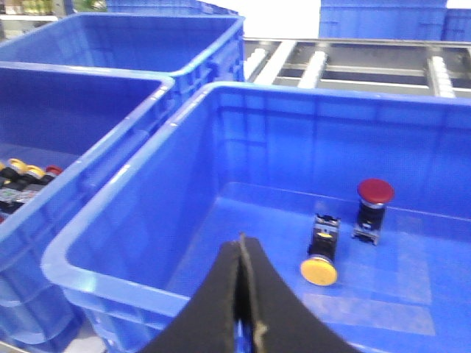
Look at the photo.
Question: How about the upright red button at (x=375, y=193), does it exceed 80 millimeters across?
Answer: no

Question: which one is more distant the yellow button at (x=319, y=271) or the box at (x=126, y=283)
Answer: the yellow button

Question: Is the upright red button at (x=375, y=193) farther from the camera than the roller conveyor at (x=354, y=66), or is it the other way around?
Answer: the roller conveyor

